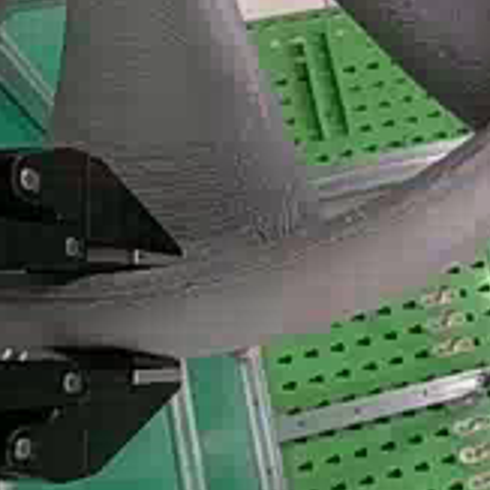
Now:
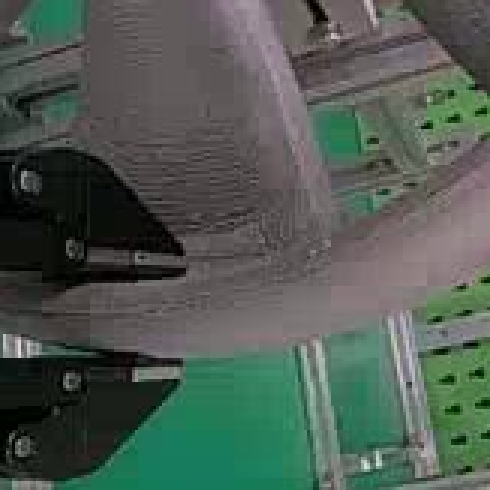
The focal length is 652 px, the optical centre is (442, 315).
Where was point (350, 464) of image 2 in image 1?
out of view
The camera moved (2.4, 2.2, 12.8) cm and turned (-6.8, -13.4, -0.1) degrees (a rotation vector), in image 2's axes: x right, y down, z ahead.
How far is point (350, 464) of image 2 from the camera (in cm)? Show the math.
In image 1: out of view, so can't triangulate
Depth ~ 67.5 cm
